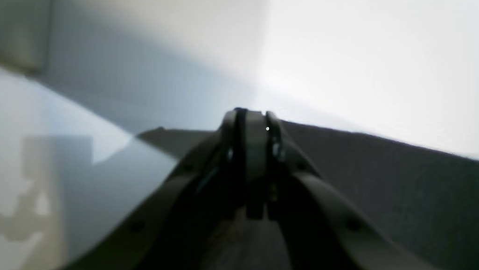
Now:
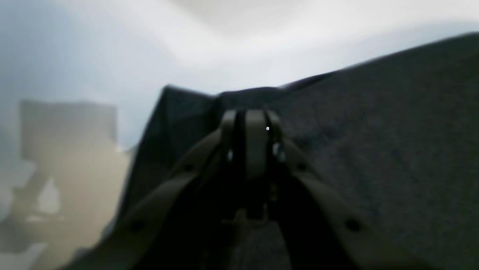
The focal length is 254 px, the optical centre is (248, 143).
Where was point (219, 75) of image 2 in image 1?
hidden
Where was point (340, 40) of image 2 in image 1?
hidden
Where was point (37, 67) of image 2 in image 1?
[75, 194]
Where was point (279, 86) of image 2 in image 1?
hidden
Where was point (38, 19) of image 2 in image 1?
[77, 165]
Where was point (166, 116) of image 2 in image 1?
hidden
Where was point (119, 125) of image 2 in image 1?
hidden
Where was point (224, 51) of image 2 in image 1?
hidden
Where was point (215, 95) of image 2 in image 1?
hidden
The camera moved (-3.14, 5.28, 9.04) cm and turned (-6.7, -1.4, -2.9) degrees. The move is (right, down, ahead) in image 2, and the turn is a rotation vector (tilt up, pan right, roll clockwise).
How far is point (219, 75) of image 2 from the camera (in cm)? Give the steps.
Match in image 1: hidden, so can't triangulate
Depth ≈ 15.0 cm
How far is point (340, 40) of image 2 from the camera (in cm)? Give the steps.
Match in image 1: hidden, so can't triangulate
Depth ≈ 15.7 cm
